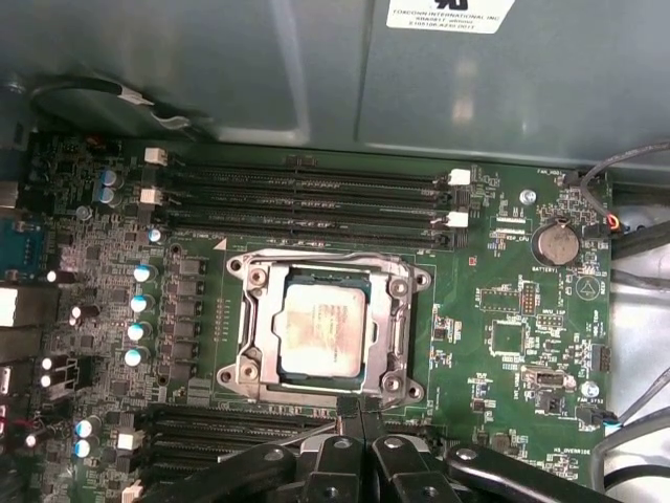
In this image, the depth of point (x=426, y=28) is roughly 11 cm.
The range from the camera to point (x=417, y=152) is 21 cm.
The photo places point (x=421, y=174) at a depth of 21 cm.
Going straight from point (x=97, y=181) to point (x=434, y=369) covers 20 cm.
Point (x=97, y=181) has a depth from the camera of 22 cm.
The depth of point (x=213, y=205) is 21 cm.
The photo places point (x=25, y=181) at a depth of 20 cm.
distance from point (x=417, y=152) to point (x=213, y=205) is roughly 11 cm
